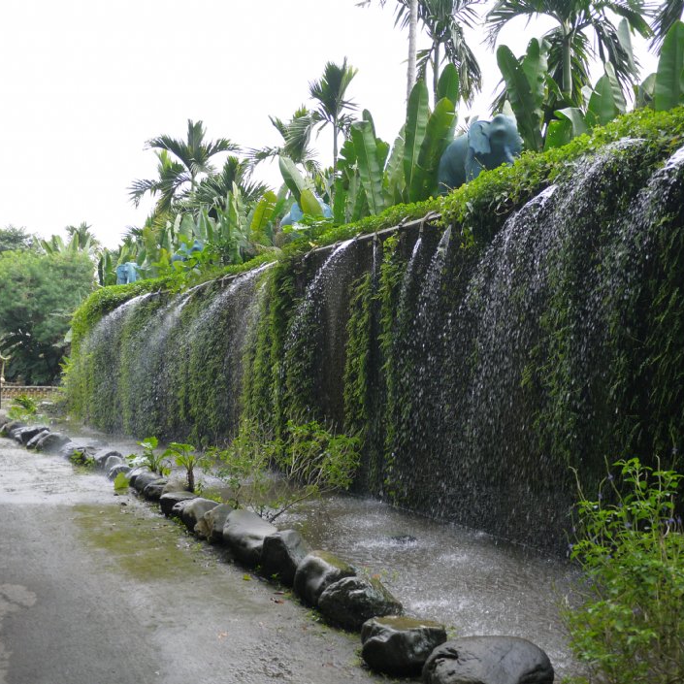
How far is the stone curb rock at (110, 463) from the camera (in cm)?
1001.6
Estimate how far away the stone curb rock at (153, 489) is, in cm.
766.8
